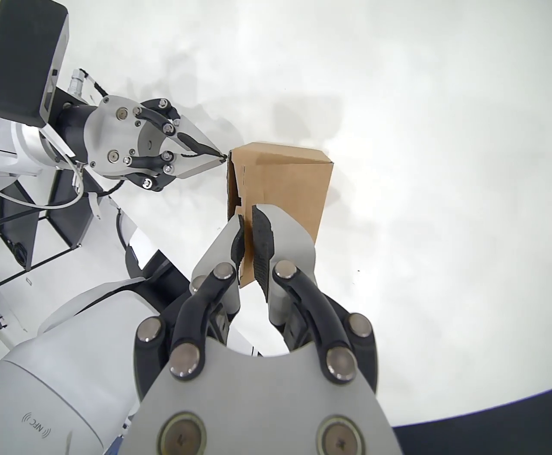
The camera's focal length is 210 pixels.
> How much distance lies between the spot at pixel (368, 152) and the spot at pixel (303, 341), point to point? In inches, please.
7.9
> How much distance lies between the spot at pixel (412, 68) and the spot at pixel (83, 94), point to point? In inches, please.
16.6
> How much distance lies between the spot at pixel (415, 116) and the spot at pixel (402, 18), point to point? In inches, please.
3.3
